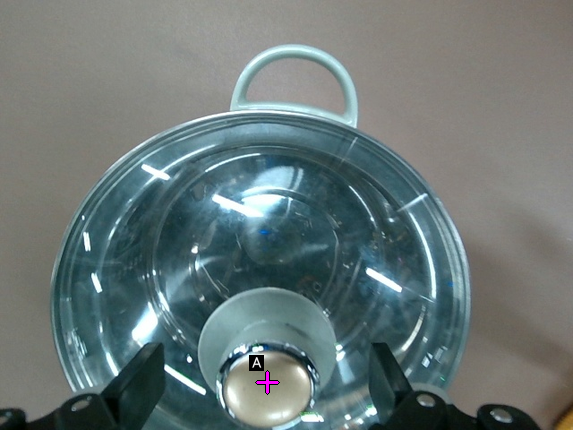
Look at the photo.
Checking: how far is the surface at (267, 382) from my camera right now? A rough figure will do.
The camera is 15 centimeters from the surface at (267, 382).
